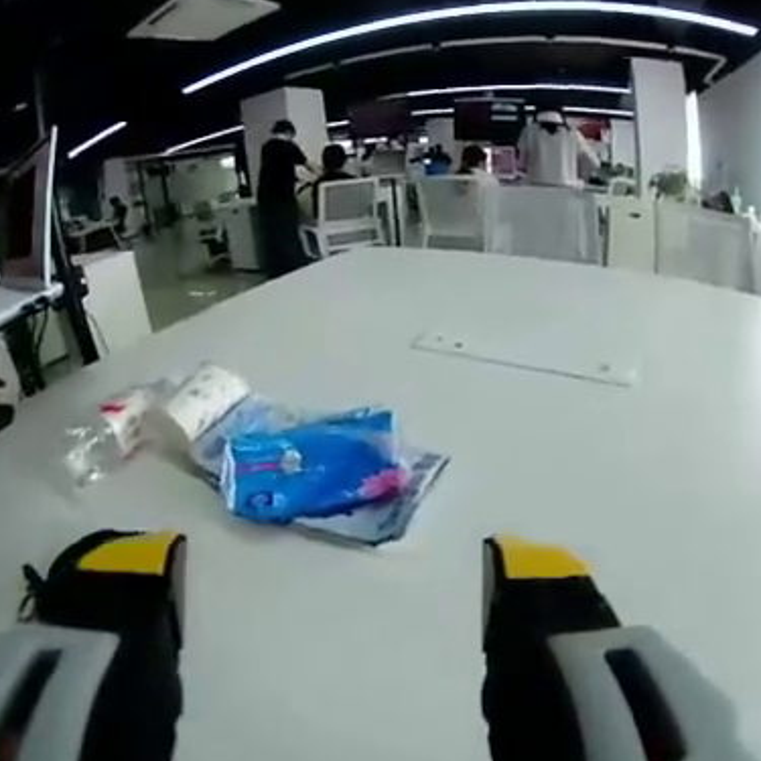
Prompt: If the white strip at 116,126 should be pushed toward the blue packet at 315,469, do the fingers go on its left or right side in the camera image?
Response: left

Prompt: Suppose a light puff of air blows the white strip slightly toward the camera's left. Do the white strip and the blue packet at 315,469 end up further apart or closer together?
Response: further apart

